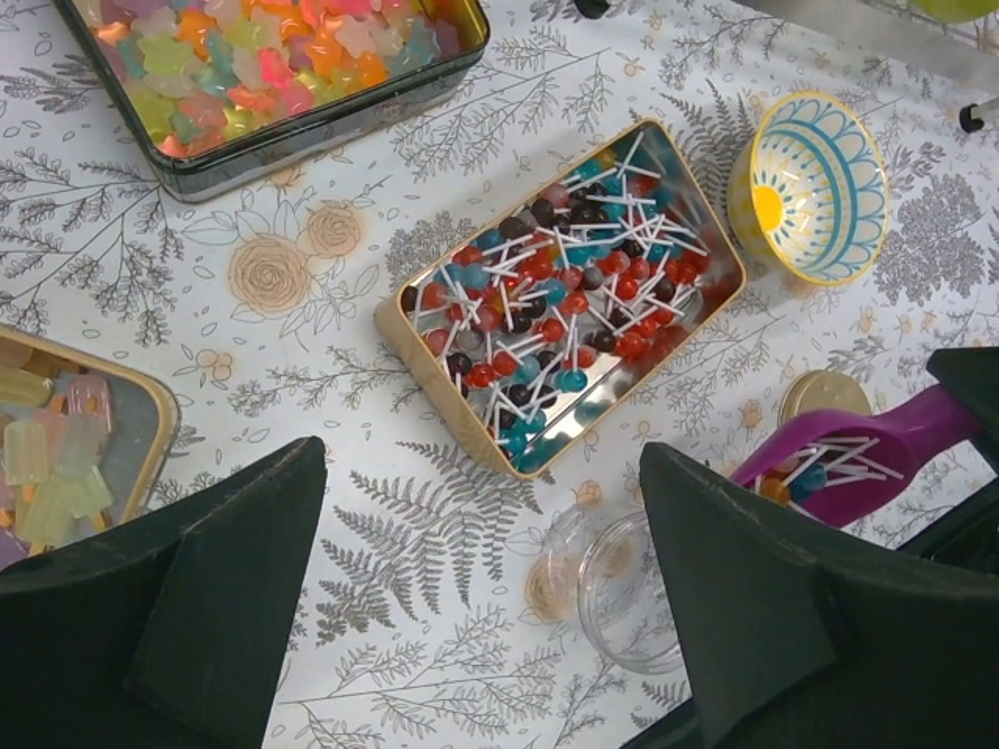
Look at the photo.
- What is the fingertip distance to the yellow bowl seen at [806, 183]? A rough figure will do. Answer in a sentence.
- The yellow bowl seen at [806, 183] is located 0.39 metres from the end effector's fingertips.
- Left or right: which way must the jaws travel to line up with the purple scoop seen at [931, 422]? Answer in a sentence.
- In this image, the purple scoop seen at [931, 422] sits on the gripper's right.
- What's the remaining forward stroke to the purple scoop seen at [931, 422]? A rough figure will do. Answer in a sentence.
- Projected onto the approach axis, the distance from the fingertips to the purple scoop seen at [931, 422] comes to 0.08 metres.
